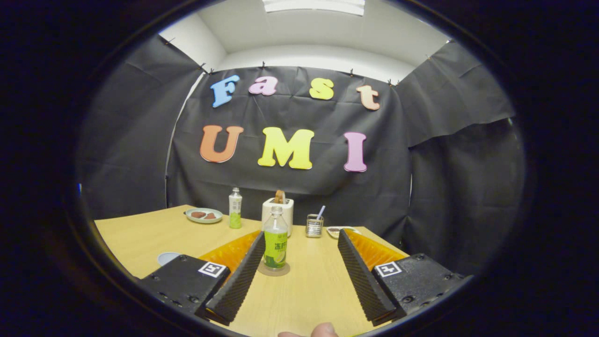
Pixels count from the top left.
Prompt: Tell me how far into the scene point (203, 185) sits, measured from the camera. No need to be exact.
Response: 86 cm

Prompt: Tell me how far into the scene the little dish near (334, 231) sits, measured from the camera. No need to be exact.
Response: 67 cm

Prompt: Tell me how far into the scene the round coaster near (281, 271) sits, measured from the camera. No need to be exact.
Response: 32 cm

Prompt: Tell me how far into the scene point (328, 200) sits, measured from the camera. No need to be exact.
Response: 89 cm

